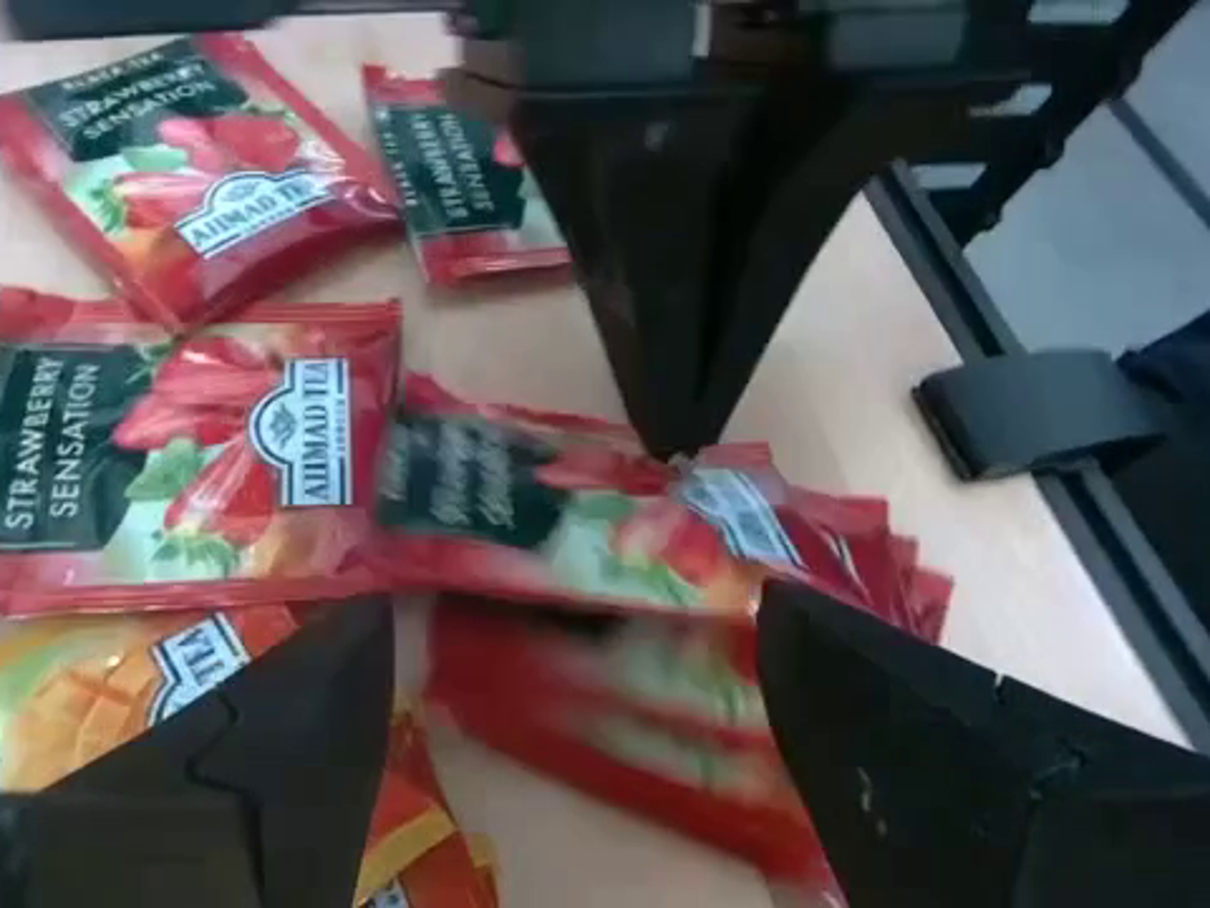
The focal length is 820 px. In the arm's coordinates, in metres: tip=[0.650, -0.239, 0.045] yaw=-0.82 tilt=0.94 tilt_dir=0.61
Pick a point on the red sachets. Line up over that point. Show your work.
Red sachets: pixel (639, 515)
Where the gripper would land: (527, 670)
Offset right in the picture: about 0.016 m
Offset up in the picture: about 0.021 m
Picture right, in the arm's axes = (cos(yaw), sin(yaw)) = (cos(-0.82), sin(-0.82)) = (0.682, -0.731)
Picture up, in the arm's axes = (-sin(yaw), cos(yaw)) = (0.731, 0.682)
Move = offset right * picture right + offset up * picture up = 0.016 * (0.682, -0.731) + 0.021 * (0.731, 0.682) = (0.026, 0.003) m
Goal = tip + move = (0.650, -0.239) + (0.026, 0.003) = (0.676, -0.236) m
Length of the move = sqrt(0.026^2 + 0.003^2) = 0.026 m
Lined up to begin with (within 0.02 m)? 0.026 >= 0.02, so no
